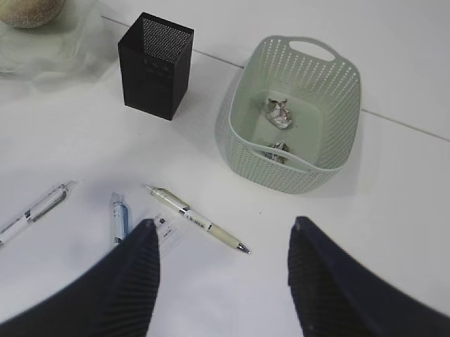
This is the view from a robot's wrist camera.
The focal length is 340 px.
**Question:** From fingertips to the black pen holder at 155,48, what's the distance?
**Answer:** approx. 416 mm

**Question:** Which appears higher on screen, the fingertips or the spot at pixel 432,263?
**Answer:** the fingertips

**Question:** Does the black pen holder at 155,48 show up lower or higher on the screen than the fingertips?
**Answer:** higher

